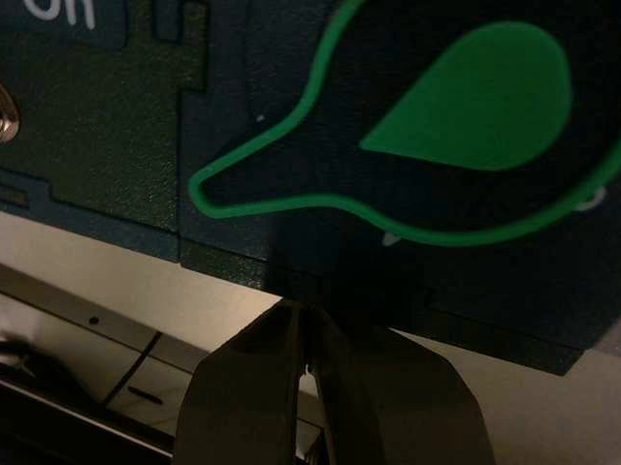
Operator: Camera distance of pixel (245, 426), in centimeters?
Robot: About 6.9 cm from the camera.
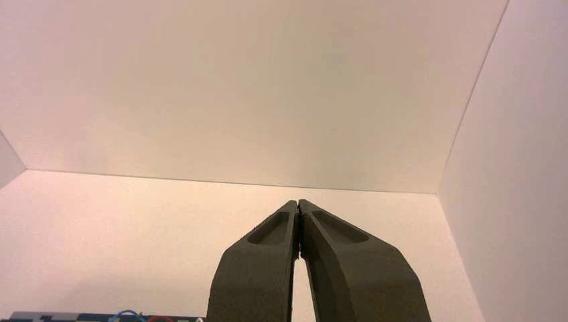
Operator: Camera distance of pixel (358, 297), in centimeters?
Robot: About 6.9 cm from the camera.
